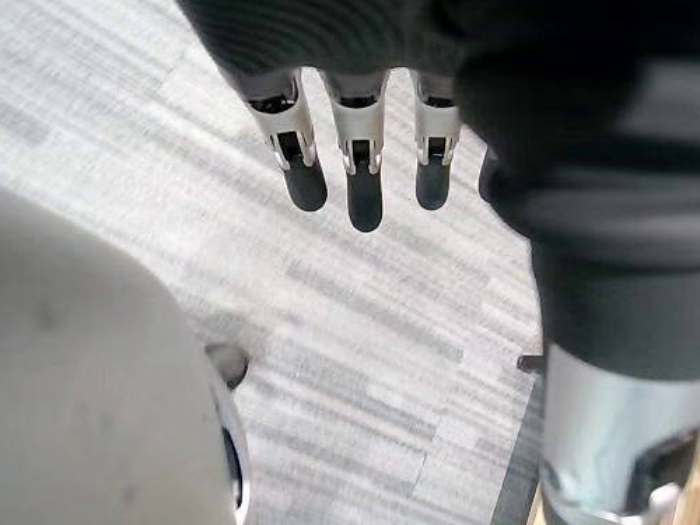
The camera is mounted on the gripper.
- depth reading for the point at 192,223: 55 centimetres
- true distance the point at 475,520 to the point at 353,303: 37 centimetres
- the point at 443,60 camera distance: 6 centimetres
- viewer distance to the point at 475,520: 59 centimetres
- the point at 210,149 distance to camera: 57 centimetres
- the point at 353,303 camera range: 59 centimetres
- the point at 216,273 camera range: 54 centimetres
